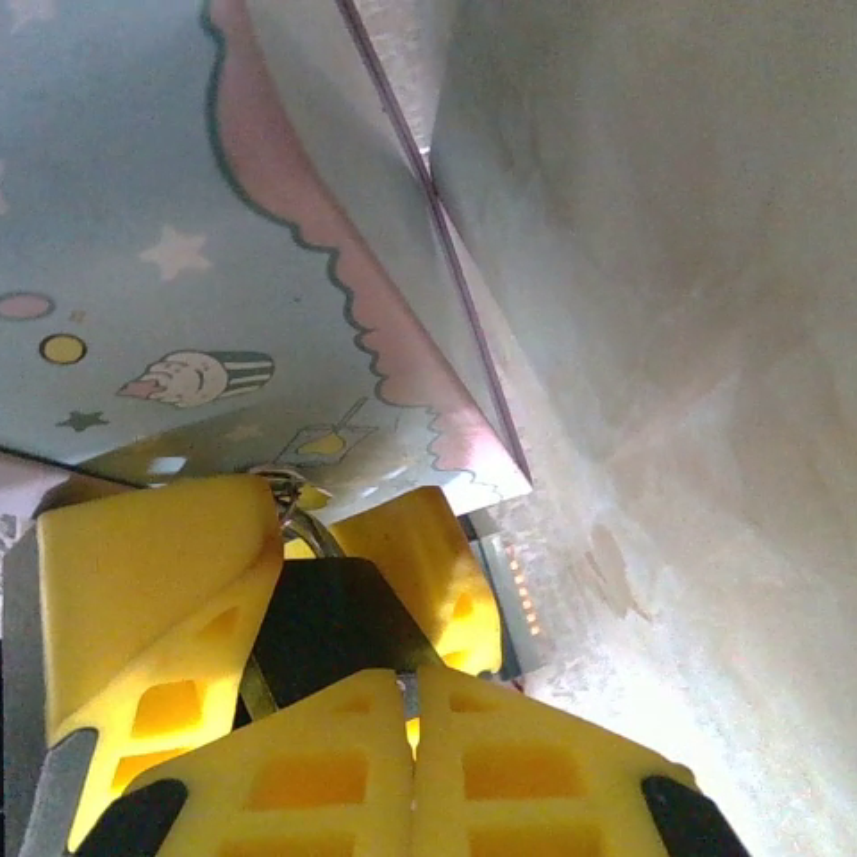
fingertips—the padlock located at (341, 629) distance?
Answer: 0.017 metres
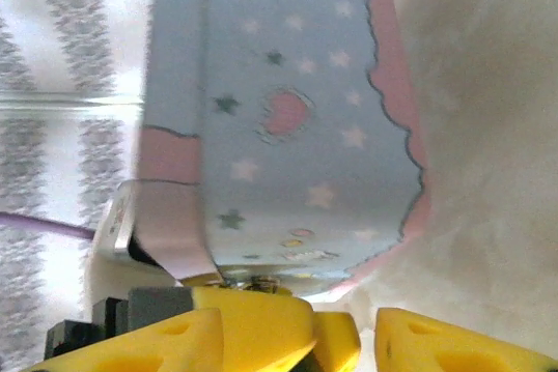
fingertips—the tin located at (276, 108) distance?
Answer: 0.052 metres
